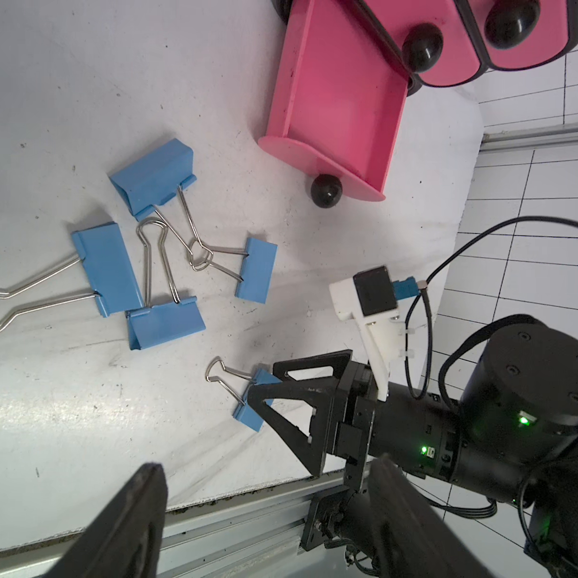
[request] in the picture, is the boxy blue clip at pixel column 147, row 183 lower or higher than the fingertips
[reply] Higher.
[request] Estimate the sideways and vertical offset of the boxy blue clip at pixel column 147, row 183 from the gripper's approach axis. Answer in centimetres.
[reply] Left: 6.6 centimetres; up: 5.2 centimetres.
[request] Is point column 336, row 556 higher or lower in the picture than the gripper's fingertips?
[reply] Lower.
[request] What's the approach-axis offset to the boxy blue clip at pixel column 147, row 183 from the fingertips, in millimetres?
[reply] 144 millimetres.
